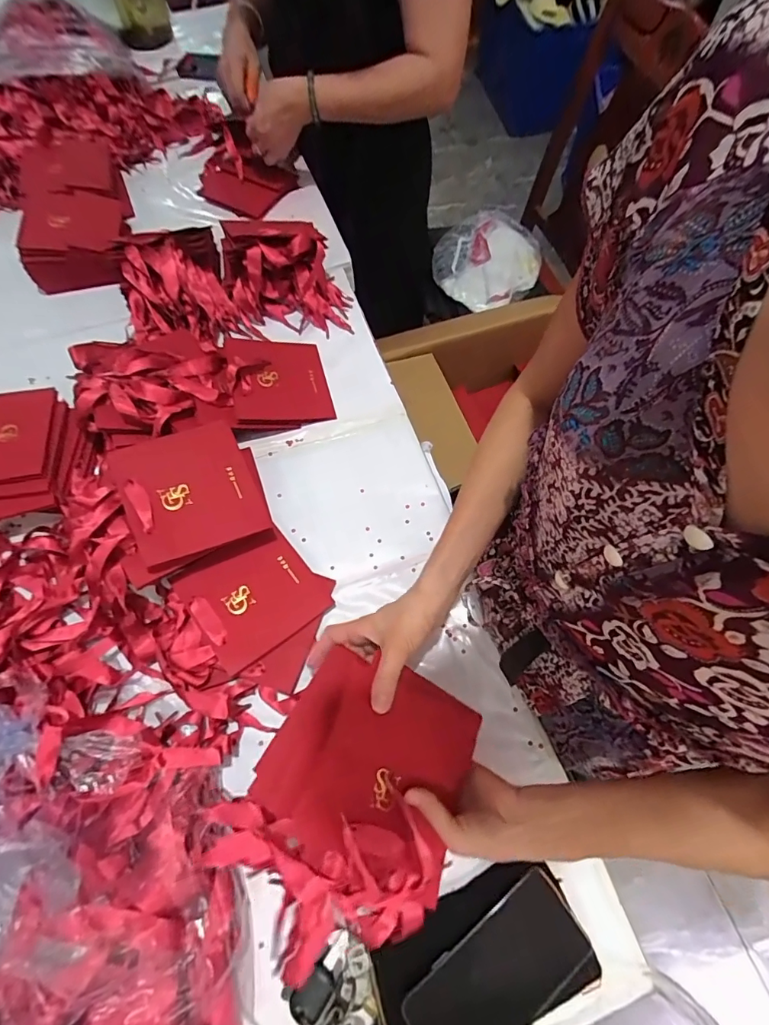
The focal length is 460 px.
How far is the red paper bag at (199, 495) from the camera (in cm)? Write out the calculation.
Edge pixels: (128, 523), (257, 477)
Real size: about 16.1 cm
Size in the image = sqrt((257 - 128)^2 + (523 - 477)^2) = 137 px
Depth = focal length * real size / size in the image = 460 * 16.1 / 137 = 54.1 cm
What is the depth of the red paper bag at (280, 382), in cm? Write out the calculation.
Edge pixels: (233, 398), (332, 399)
Real size: about 14.6 cm
Size in the image = sqrt((332 - 233)^2 + (399 - 398)^2) = 99 px
Depth = focal length * real size / size in the image = 460 * 14.6 / 99 = 67.8 cm
